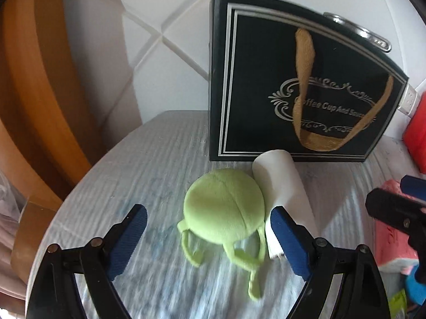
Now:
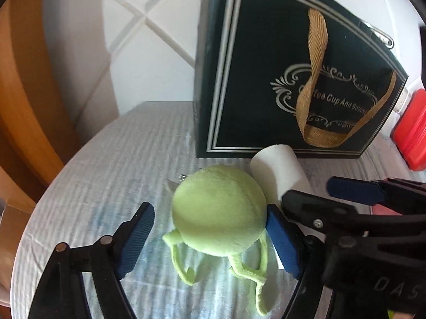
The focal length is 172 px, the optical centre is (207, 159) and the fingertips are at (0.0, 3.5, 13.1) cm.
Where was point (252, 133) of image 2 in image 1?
[257, 140]
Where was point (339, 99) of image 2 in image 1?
[335, 106]
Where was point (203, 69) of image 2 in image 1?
[213, 88]
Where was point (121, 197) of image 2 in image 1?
[144, 192]
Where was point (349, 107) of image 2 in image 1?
[346, 113]
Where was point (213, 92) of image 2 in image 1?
[221, 105]
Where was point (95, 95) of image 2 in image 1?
[119, 105]
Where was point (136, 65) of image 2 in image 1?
[157, 79]
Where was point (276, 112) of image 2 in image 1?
[276, 121]
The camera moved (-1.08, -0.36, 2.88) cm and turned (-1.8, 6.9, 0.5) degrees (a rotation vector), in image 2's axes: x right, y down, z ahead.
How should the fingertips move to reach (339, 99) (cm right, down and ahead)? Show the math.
In image 1: (335, 106)
Lens distortion: too large to triangulate
Depth ≈ 11.5 cm
Right of the camera ≈ 12.1 cm
Down from the camera ≈ -5.6 cm
From the fingertips = (right, down, depth) - fingertips = (12.1, -5.6, 11.5) - (0.0, 3.5, 13.1) = (12.1, -9.1, -1.6) cm
Is that point where the fingertips would close? no
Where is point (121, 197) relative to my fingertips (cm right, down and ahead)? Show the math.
In image 1: (144, 192)
Lens distortion: too large to triangulate
Depth ≈ 14.5 cm
Right of the camera ≈ -8.1 cm
Down from the camera ≈ 3.5 cm
From the fingertips = (right, down, depth) - fingertips = (-8.1, 3.5, 14.5) - (0.0, 3.5, 13.1) = (-8.1, 0.0, 1.4) cm
Is that point where the fingertips would close? no
